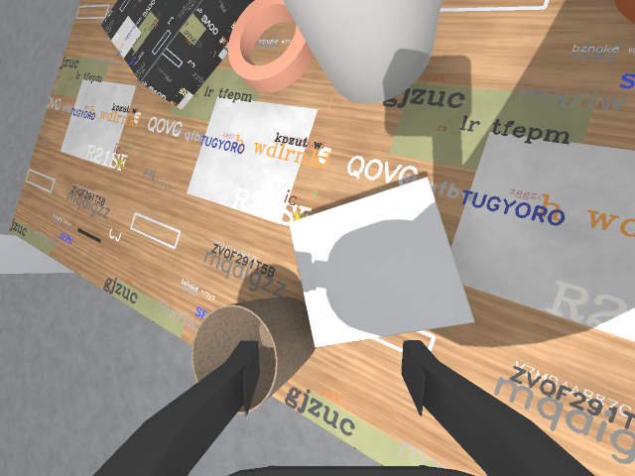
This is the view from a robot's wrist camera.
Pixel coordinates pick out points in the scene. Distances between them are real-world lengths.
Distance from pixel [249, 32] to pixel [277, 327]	36 cm
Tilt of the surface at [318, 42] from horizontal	87°
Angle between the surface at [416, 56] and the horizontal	85°
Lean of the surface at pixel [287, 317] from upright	1°
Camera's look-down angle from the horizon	68°
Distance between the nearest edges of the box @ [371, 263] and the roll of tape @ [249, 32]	18 cm
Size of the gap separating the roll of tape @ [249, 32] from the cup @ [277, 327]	25 cm
